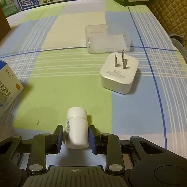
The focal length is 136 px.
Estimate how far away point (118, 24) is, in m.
0.297
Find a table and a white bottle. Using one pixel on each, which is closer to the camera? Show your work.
Table: pixel (176, 79), depth ≈ 19.2 cm
White bottle: pixel (77, 127), depth ≈ 13.3 cm
Depths: 13.3 < 19.2
Answer: white bottle
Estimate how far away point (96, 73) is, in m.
0.226
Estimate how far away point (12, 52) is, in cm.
30.8
